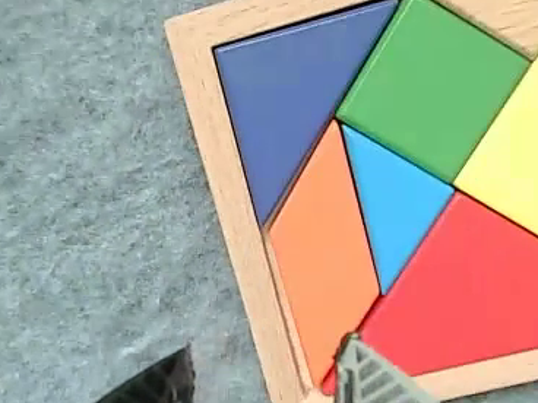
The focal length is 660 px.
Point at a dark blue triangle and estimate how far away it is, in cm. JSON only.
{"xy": [285, 78], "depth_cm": 17.0}
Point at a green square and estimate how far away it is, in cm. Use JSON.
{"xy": [436, 81], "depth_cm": 16.7}
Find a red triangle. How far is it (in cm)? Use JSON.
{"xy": [484, 292], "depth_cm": 18.0}
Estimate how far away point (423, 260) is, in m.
0.179
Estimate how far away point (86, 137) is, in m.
0.185
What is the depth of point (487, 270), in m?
0.178
